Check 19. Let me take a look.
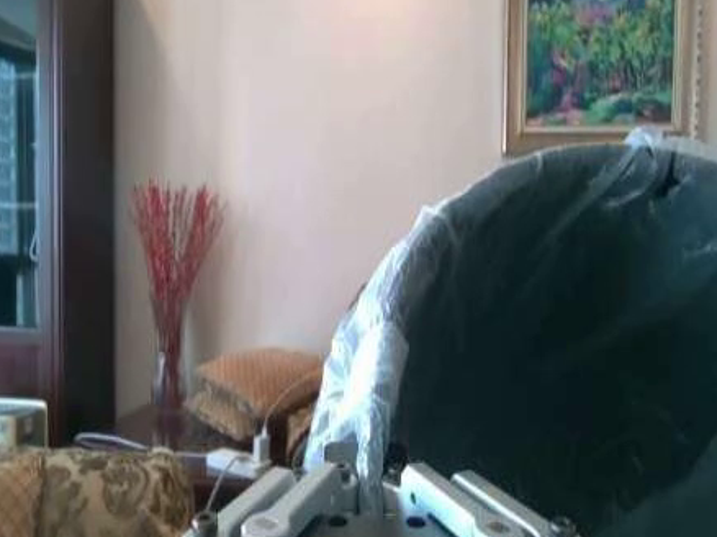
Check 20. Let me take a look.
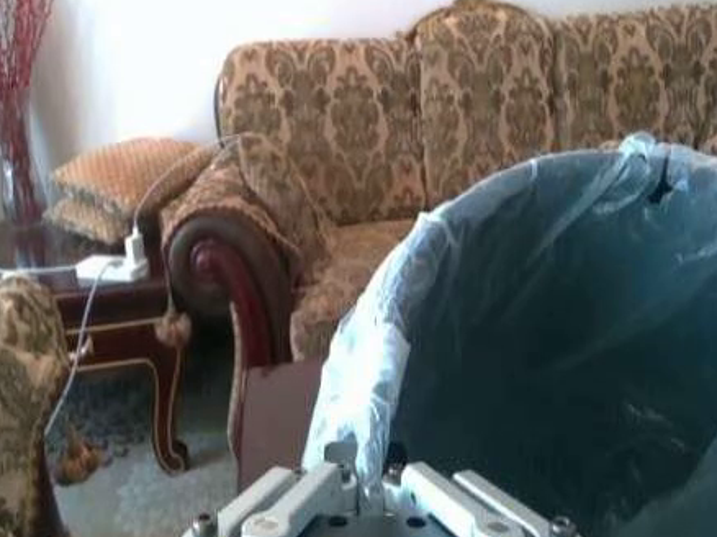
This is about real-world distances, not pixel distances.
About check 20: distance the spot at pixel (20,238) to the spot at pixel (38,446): 1.22 m
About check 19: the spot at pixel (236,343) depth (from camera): 2.47 m
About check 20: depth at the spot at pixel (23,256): 1.75 m
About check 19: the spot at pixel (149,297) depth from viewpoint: 2.52 m
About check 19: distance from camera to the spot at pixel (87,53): 2.32 m
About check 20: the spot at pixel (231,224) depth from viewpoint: 1.44 m
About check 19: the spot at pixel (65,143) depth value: 2.16 m
